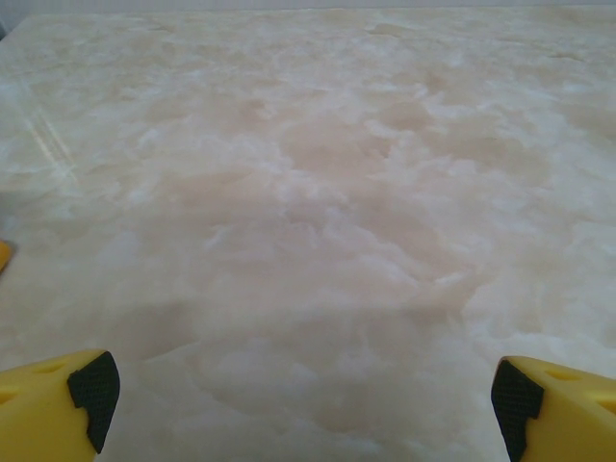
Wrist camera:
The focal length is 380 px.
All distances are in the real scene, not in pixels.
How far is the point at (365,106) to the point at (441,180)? ~8.7 centimeters
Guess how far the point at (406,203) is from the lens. ~21.3 centimeters
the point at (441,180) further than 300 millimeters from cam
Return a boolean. False
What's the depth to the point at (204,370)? ~15.3 centimeters
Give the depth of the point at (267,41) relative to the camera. ~34.3 centimeters
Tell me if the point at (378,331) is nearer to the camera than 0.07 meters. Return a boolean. False
